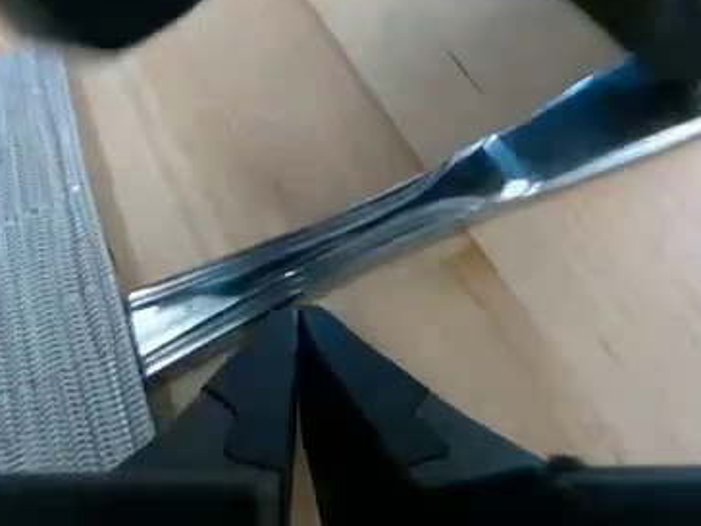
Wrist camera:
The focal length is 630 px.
distance camera the surface at (249, 318)
Options: 119 millimetres | 261 millimetres

119 millimetres

How far is the surface at (355, 199) from where the picture was taken?
Options: 134 millimetres | 260 millimetres

134 millimetres

distance from camera to the surface at (605, 353)?
Options: 198 millimetres | 124 millimetres

124 millimetres

Which has more distance from the camera: the surface at (62, 291) or the surface at (409, 405)?
Options: the surface at (62, 291) | the surface at (409, 405)

the surface at (62, 291)

What distance is there between the surface at (355, 199) and the surface at (675, 166)?
Options: 64 millimetres | 130 millimetres | 265 millimetres

64 millimetres

